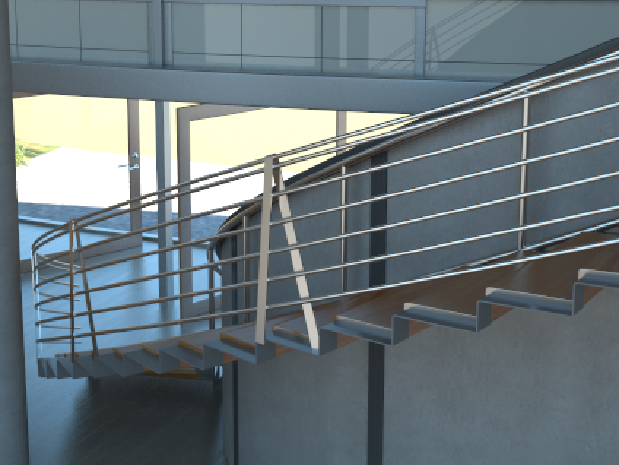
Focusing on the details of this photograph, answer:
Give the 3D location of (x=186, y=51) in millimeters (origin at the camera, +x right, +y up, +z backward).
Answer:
(-1136, 1663, -11838)

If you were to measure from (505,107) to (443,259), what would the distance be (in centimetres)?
85

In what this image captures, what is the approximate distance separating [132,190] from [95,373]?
24.9ft

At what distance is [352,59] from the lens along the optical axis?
447 inches

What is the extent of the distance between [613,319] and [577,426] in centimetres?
56

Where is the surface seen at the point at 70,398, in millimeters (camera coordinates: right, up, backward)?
(-1864, -1295, -10052)

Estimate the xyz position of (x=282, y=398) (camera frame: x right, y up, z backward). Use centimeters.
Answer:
(-16, -98, -772)

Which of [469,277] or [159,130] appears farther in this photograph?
[159,130]

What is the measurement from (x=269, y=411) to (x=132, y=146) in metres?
6.67

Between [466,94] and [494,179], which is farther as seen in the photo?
[466,94]

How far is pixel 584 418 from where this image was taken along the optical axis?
20.0ft

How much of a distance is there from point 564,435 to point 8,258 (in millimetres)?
3889

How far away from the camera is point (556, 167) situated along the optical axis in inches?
233

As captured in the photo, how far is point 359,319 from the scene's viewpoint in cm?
529

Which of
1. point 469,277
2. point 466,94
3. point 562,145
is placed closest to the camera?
point 469,277

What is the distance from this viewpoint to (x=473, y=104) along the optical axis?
607 cm

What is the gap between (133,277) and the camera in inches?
521

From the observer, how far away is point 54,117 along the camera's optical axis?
43.5 ft

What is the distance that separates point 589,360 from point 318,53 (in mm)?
5919

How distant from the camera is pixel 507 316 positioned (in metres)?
6.23

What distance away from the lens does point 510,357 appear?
6266 millimetres

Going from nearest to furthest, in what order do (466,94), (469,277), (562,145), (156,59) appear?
(469,277) < (562,145) < (466,94) < (156,59)
